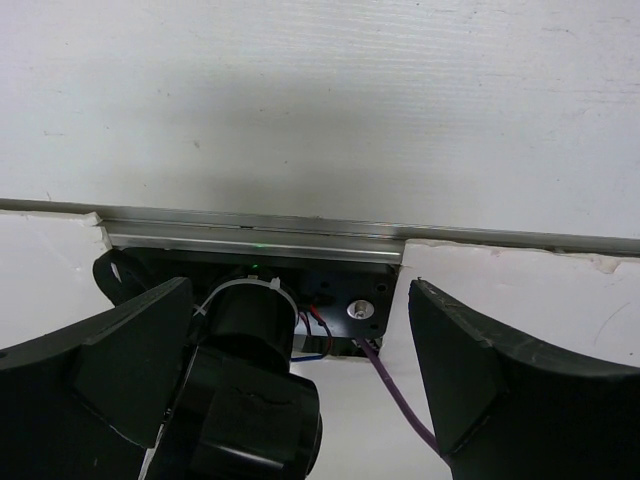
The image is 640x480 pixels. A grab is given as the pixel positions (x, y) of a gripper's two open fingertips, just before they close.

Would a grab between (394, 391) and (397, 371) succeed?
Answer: No

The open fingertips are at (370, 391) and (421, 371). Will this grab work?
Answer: Yes

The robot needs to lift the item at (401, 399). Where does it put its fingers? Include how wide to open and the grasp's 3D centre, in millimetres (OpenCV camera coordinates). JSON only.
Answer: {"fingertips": [[381, 390], [411, 378]], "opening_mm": 31, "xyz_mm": [72, 121, 337]}

